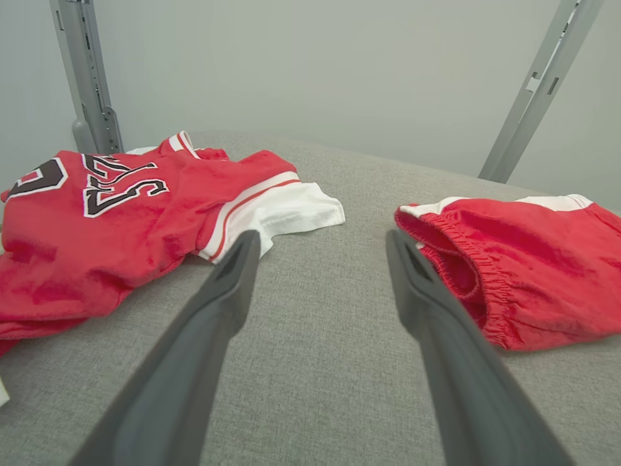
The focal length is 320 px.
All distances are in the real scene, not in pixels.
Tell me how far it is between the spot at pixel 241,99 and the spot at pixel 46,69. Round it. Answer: Around 0.39 m.
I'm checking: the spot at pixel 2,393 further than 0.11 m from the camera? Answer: Yes.
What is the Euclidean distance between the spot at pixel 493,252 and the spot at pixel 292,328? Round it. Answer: Around 0.16 m.
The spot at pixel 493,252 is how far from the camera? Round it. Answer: Around 0.24 m.
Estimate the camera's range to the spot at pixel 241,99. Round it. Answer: Around 0.76 m.
